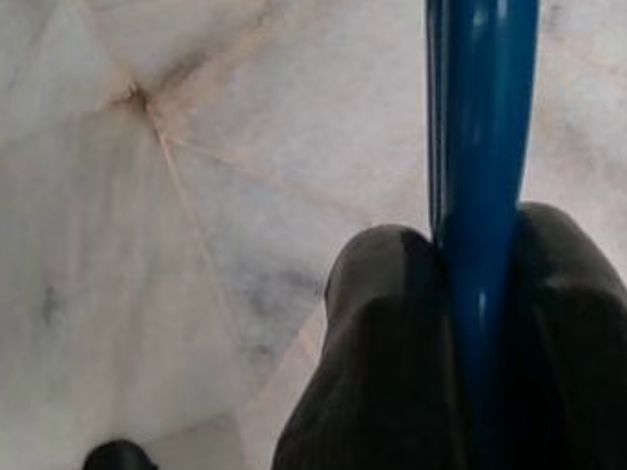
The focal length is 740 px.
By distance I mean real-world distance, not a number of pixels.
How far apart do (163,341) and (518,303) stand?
0.623 m

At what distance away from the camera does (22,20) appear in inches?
28.49

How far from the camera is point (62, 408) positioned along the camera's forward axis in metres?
0.675

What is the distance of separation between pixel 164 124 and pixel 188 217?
91 mm

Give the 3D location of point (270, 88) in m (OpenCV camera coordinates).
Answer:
(-0.038, -0.135, 0.682)

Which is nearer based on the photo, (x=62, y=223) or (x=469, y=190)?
(x=469, y=190)

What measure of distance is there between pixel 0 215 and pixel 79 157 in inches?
3.62

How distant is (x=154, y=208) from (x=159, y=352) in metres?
0.131

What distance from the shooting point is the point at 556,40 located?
658 mm

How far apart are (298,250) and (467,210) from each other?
1.935 feet

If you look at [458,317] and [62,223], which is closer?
[458,317]

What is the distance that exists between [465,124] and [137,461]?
552 mm

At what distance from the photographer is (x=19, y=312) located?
27.13 inches

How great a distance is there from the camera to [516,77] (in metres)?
0.069

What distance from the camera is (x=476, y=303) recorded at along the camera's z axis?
73 mm

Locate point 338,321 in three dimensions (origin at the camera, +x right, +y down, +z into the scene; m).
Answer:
(0.002, 0.008, 0.070)

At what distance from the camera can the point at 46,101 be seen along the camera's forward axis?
71.1cm

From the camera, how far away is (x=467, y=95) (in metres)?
0.070

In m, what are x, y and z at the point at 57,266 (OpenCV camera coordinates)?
(-0.235, 0.029, 0.690)

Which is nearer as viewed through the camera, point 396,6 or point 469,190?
point 469,190

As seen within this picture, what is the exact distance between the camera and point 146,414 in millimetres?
664
